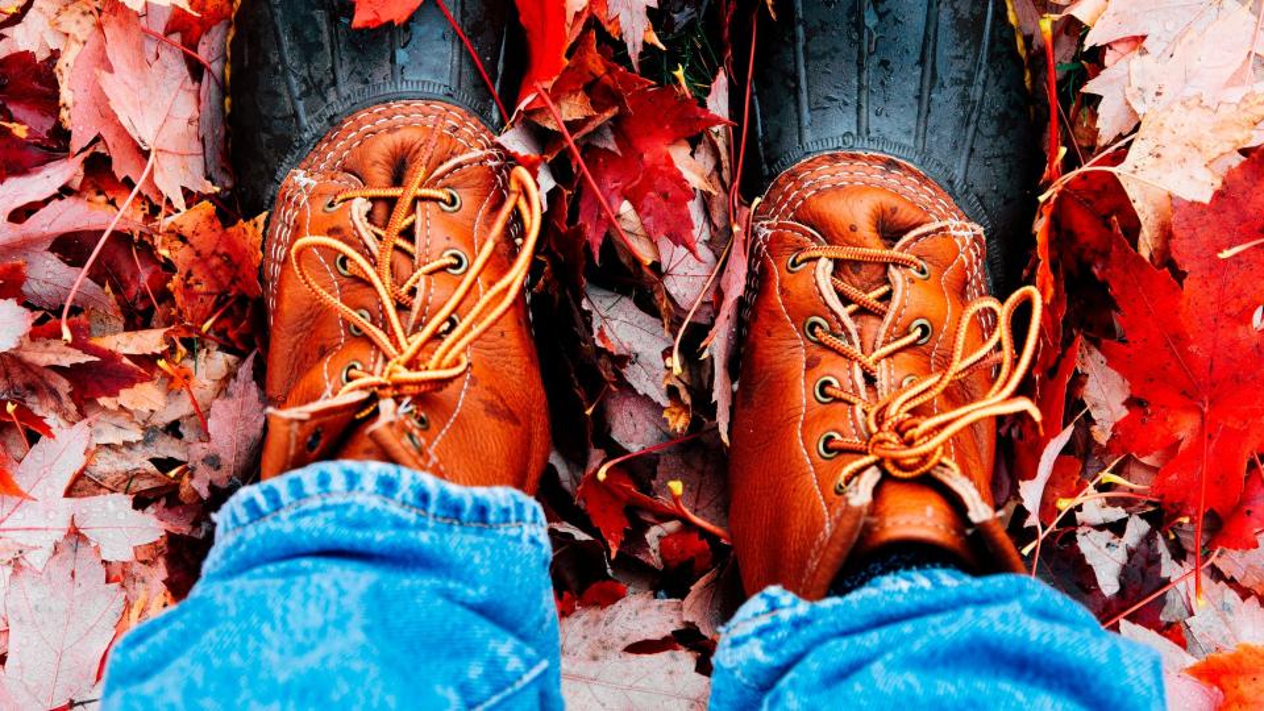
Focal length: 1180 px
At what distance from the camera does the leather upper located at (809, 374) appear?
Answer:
442 mm
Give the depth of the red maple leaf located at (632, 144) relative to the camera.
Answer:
480 mm
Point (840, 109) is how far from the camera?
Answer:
514 mm
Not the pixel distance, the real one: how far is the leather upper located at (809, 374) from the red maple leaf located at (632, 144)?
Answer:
120 mm
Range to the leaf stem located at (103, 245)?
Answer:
509 mm
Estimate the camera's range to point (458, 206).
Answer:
460 mm
